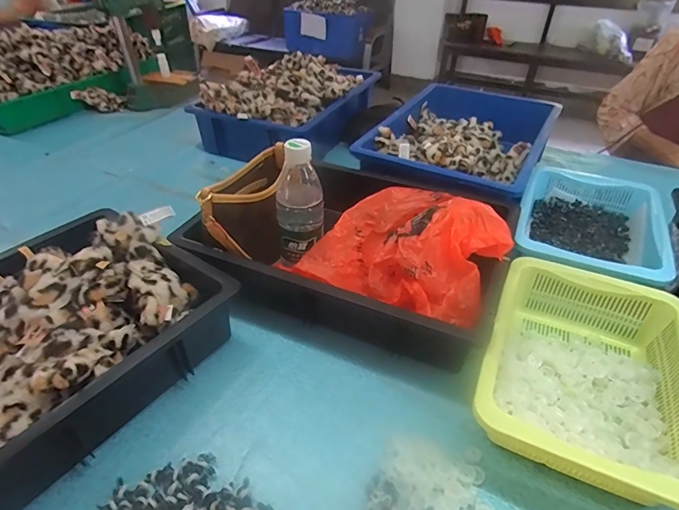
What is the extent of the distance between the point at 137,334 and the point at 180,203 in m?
0.445

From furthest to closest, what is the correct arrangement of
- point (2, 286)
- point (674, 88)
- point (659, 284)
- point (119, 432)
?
point (674, 88) > point (659, 284) > point (2, 286) > point (119, 432)

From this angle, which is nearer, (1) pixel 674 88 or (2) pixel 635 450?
(2) pixel 635 450

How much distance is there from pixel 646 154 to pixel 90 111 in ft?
5.150

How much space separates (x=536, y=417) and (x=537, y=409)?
0.036 ft

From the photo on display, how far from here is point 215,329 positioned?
0.510m

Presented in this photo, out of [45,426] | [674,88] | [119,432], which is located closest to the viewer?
[45,426]

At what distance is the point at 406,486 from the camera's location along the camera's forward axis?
1.359 ft

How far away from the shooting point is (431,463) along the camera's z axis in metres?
0.433

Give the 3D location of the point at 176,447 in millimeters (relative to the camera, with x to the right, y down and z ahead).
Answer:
(-170, 200, 442)

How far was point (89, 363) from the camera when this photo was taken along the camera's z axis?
1.368 ft

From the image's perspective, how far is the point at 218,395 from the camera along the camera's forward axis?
0.496 metres

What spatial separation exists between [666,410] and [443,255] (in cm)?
29.3

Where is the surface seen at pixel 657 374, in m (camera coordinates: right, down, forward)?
(0.373, 0.140, 0.497)

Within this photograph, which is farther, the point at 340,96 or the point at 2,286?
the point at 340,96

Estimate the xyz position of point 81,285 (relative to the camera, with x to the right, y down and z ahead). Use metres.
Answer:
(-0.298, 0.036, 0.489)

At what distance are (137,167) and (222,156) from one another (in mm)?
182

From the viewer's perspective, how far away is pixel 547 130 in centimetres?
86.8

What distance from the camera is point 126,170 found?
0.900 m

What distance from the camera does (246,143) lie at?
961 millimetres

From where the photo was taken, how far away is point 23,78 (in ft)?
3.628

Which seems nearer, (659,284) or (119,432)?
(119,432)

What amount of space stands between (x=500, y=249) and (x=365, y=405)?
0.267m
